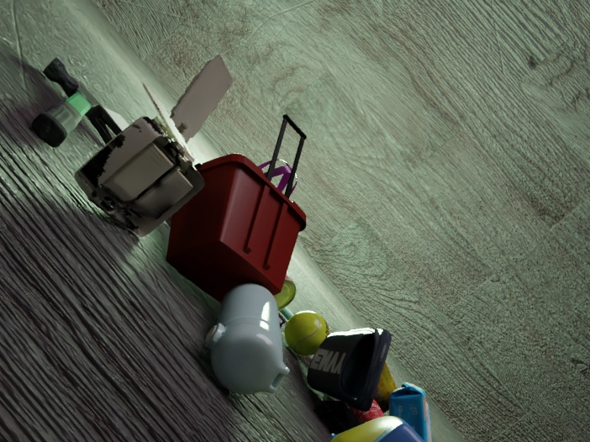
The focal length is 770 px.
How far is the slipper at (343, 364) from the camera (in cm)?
105.1
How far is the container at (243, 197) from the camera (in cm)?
90.4
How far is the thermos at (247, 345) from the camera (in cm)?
76.2
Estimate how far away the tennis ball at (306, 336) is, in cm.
112.4
